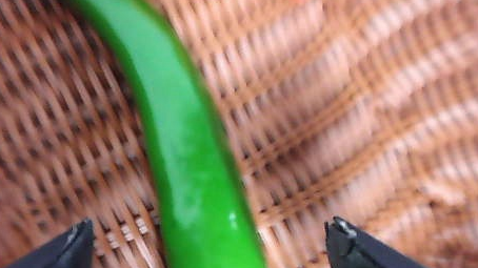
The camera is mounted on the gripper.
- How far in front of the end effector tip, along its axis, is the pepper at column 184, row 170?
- 10 millimetres
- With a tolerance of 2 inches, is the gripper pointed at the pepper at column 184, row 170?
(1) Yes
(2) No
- (1)
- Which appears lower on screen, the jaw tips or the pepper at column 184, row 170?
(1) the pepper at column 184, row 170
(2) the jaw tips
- (2)
